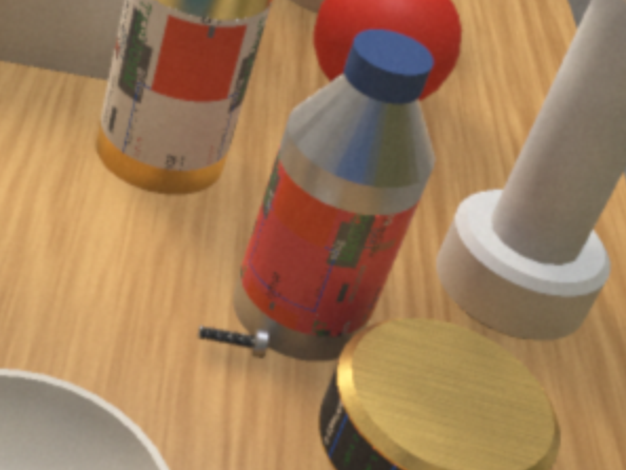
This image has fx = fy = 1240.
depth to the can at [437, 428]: 18.1 inches.
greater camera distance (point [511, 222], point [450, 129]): Point [450, 129].
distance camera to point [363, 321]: 20.4 inches.
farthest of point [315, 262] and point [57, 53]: Point [57, 53].
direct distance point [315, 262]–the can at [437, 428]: 3.0 inches.
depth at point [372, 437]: 17.8 inches.
